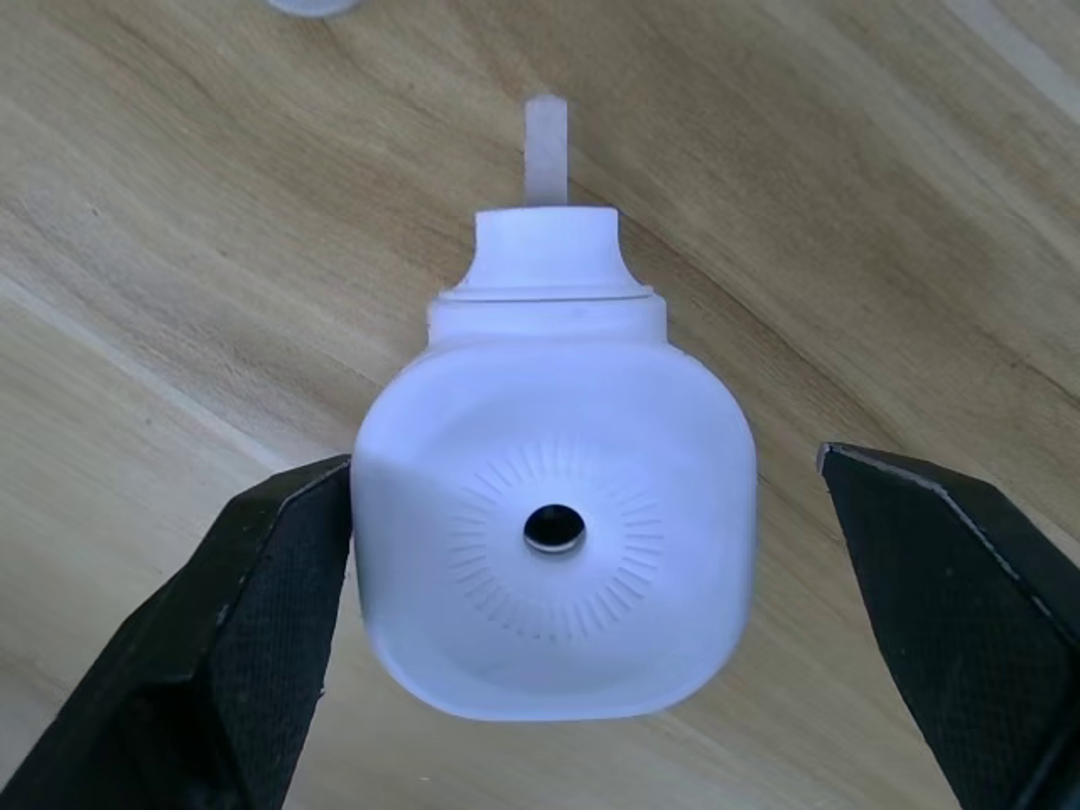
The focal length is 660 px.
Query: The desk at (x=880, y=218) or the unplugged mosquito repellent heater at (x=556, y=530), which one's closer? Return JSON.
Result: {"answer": "unplugged mosquito repellent heater"}
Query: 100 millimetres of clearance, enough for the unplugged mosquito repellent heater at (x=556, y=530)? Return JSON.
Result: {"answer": true}
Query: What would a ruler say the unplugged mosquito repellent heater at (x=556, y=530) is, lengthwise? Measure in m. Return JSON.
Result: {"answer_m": 0.097}
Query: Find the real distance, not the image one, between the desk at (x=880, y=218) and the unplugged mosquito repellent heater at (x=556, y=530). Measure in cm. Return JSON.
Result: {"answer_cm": 8.2}
